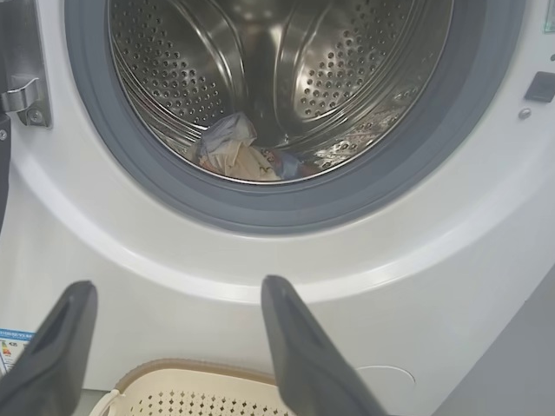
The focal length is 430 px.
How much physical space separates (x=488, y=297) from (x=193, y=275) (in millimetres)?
302

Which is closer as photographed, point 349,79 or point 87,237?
point 87,237

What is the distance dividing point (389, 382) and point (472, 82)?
0.366 metres

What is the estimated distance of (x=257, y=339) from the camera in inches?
19.19

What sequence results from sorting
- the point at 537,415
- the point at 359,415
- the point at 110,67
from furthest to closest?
the point at 537,415 → the point at 110,67 → the point at 359,415

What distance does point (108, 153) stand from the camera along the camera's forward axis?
0.361 m

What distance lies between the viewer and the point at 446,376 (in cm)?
55.9

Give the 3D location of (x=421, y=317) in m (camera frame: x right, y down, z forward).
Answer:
(0.149, 0.117, 0.490)

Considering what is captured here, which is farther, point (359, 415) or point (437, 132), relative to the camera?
point (437, 132)

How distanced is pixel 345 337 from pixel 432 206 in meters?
0.173

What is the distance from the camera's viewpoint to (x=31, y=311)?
433 millimetres

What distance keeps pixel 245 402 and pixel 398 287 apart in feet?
0.699

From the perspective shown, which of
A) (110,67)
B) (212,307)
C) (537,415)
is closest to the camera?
(110,67)

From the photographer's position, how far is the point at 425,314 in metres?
0.487

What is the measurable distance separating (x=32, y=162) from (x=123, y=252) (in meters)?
0.124

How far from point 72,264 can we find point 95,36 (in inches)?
8.81

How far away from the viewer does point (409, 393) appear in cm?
57.3

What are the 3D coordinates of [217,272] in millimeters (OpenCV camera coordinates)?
(-63, 68, 447)

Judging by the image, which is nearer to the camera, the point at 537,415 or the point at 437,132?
the point at 437,132

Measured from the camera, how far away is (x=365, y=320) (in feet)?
1.583

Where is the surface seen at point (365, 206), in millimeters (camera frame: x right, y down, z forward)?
(79, -1, 424)

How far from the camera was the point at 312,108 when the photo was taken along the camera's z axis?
0.741 metres

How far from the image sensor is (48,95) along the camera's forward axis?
0.319 metres
